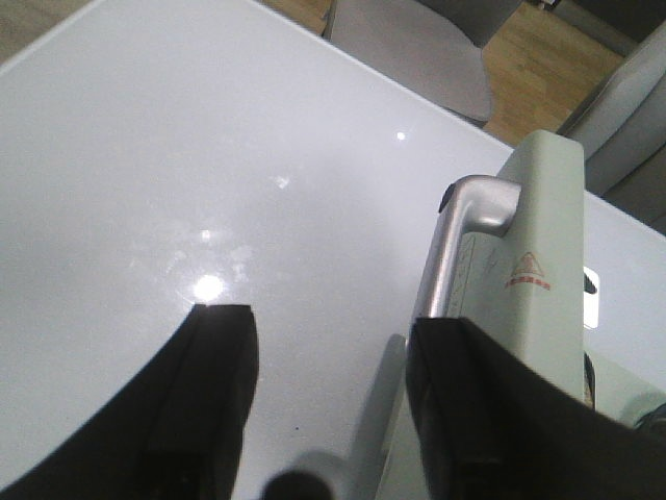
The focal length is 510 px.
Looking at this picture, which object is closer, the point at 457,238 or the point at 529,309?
the point at 529,309

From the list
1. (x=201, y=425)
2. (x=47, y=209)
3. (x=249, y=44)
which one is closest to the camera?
(x=201, y=425)

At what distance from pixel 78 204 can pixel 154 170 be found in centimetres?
7.4

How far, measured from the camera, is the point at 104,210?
0.437 meters

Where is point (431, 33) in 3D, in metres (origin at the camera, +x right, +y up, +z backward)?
(0.265, 0.525, -1.396)

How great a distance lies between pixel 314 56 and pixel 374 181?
0.197 meters

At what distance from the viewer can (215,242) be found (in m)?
0.463

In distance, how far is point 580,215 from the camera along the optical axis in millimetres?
282

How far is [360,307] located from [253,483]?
179mm

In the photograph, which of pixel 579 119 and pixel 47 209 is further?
pixel 579 119

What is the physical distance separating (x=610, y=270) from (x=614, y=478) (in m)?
0.683

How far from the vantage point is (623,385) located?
48.0cm

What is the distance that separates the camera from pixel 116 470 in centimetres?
6.7

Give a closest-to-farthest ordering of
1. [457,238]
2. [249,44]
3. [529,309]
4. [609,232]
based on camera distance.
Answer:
[529,309] < [457,238] < [249,44] < [609,232]

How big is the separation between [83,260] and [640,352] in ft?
1.981

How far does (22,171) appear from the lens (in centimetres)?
42.7

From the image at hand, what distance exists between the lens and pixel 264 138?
1.814 feet

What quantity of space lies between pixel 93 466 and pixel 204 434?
1.5 centimetres

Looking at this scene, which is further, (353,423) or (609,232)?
(609,232)

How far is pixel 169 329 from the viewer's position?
0.406 m

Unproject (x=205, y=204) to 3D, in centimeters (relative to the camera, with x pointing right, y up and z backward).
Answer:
(-12.1, 2.1, -47.9)

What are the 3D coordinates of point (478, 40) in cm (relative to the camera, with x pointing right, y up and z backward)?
(40.5, 52.3, -144.1)

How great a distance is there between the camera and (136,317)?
401 mm
